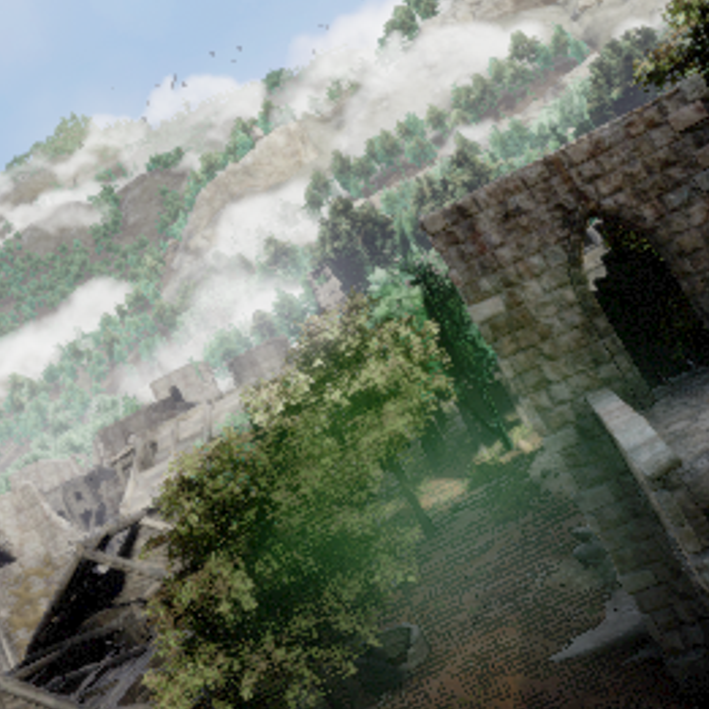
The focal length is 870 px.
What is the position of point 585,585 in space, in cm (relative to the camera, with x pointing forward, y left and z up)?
(2532, -546, -560)

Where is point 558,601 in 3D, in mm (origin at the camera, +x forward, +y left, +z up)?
(24123, -4563, -5751)

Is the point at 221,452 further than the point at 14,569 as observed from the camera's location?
No

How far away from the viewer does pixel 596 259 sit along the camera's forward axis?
150ft

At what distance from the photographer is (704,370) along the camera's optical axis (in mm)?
19972

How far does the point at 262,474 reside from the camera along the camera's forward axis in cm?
2077

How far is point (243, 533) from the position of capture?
19671 mm

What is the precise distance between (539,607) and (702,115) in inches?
489

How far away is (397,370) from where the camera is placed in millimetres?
28670

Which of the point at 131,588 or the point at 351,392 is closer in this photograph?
the point at 351,392

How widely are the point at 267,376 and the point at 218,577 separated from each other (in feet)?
96.0

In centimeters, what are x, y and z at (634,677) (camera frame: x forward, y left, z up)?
(2083, -531, -632)

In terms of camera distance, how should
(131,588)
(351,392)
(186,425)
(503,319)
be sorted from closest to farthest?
1. (503,319)
2. (351,392)
3. (131,588)
4. (186,425)

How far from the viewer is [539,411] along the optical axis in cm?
1948

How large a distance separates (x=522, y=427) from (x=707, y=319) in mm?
22628

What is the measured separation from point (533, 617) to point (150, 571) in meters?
16.2

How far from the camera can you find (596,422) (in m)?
19.4

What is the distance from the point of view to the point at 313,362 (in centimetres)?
3102

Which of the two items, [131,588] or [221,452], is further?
[131,588]

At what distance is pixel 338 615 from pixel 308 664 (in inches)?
49.1

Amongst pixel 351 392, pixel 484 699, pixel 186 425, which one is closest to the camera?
pixel 484 699

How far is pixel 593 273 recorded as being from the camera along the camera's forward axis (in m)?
45.8

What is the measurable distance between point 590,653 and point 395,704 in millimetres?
4485
